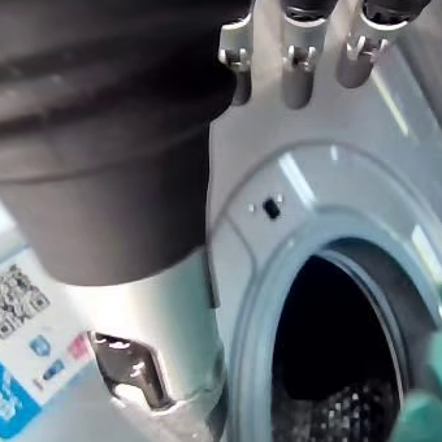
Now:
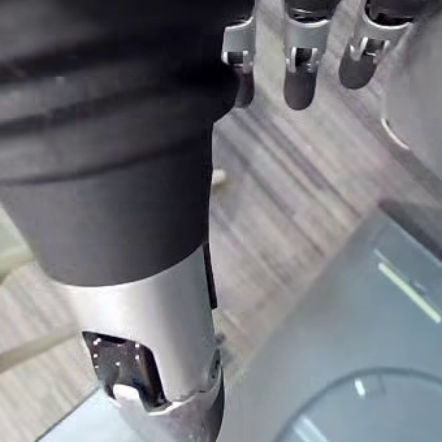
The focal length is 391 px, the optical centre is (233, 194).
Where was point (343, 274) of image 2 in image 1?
hidden
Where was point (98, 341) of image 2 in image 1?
on the gripper
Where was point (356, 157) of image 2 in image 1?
out of view
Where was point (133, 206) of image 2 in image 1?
on the gripper
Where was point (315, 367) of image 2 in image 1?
[302, 125]
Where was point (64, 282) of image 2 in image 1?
on the gripper
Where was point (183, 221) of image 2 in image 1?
on the gripper
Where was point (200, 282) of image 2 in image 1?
on the gripper
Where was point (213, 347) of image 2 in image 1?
on the gripper
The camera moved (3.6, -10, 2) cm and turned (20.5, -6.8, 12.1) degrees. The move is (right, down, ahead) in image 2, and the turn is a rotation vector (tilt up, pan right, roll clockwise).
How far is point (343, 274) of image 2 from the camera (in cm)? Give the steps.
Match in image 1: hidden, so can't triangulate
Depth by eye ≈ 44.1 cm
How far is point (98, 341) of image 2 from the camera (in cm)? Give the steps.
Match in image 1: it moves with the camera, so can't triangulate
Depth by eye ≈ 7.0 cm
